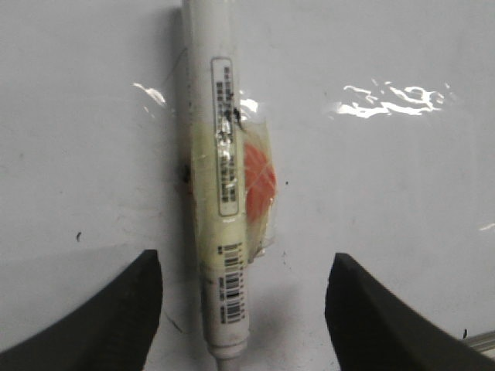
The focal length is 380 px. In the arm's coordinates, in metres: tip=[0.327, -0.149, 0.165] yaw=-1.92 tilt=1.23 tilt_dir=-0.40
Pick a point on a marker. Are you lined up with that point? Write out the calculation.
Marker: pixel (220, 185)
Where the gripper would land if lowered straight down: (245, 281)
Gap right in the picture ≈ -0.012 m
Gap up in the picture ≈ 0.017 m
Picture right, in the arm's axes = (cos(yaw), sin(yaw)) = (cos(-1.92), sin(-1.92)) = (-0.342, -0.940)
Picture up, in the arm's axes = (-sin(yaw), cos(yaw)) = (0.940, -0.342)
Move = gap right × picture right + gap up × picture up = -0.012 × (-0.342, -0.940) + 0.017 × (0.940, -0.342) = (0.020, 0.005) m
Target = tip + move = (0.327, -0.149) + (0.020, 0.005) = (0.347, -0.144) m
Distance to move = √(0.020² + 0.005²) = 0.021 m
Lined up (within 0.02 m)? 0.021 ≥ 0.02, so no
